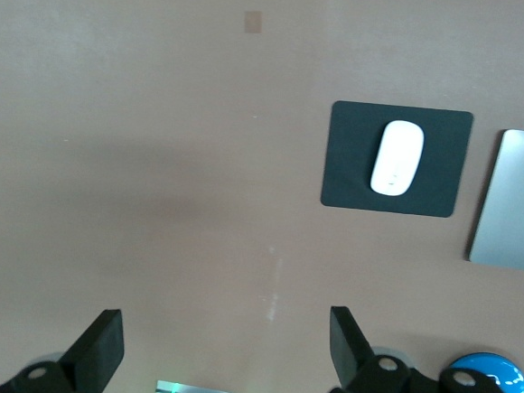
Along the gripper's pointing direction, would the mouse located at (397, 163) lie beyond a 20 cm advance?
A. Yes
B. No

A. Yes

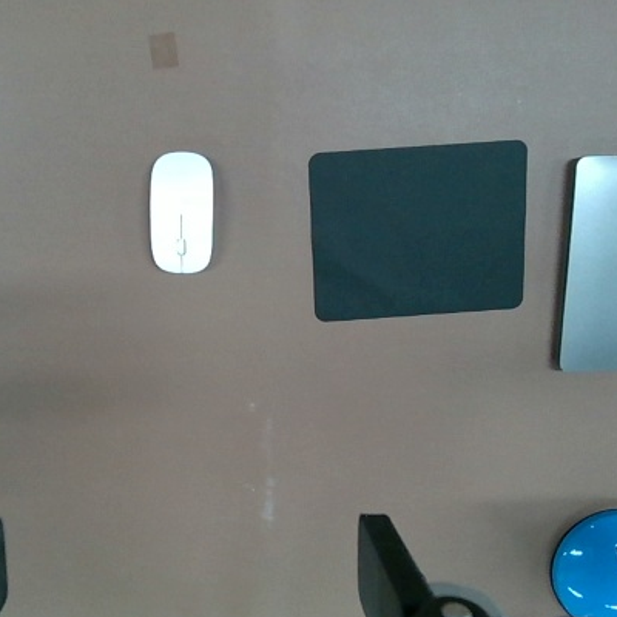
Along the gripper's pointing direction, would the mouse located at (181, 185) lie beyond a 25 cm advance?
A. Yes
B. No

A. Yes

